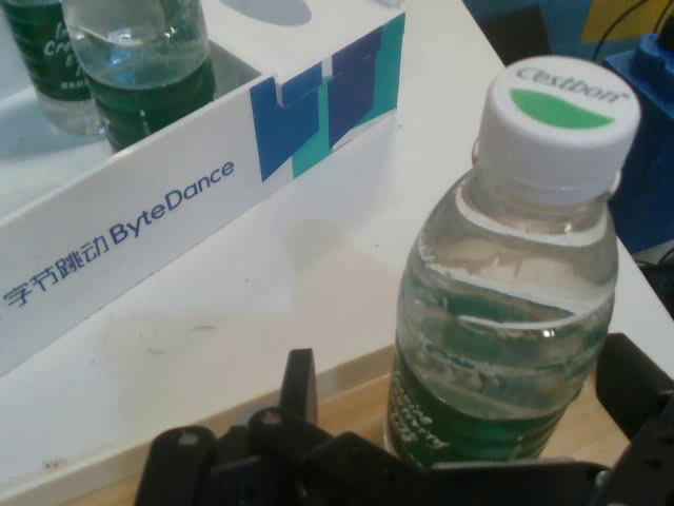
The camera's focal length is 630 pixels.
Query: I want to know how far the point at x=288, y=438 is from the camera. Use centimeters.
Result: approx. 12.4cm
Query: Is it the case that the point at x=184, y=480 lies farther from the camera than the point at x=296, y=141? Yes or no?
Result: no
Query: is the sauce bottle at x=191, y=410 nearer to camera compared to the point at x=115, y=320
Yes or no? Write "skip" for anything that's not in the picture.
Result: skip
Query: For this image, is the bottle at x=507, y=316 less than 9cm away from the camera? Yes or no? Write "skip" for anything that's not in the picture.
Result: no
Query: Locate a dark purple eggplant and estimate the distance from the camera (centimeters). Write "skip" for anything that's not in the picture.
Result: skip
